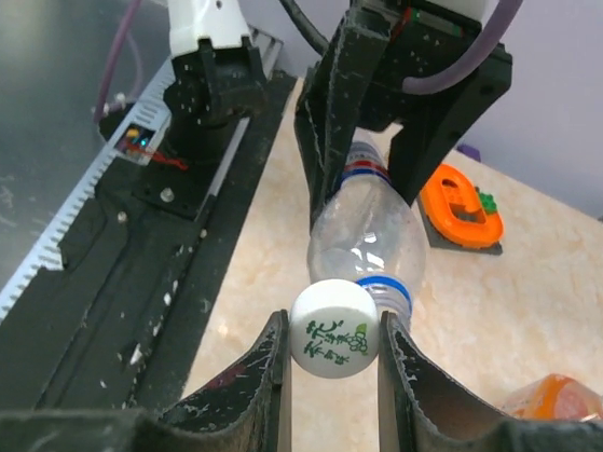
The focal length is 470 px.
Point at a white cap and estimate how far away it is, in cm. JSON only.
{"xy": [334, 312], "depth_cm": 14.0}
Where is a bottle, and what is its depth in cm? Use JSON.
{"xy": [553, 398], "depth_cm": 39.3}
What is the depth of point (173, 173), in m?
0.52
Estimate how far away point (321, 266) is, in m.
0.21
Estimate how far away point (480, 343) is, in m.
0.59
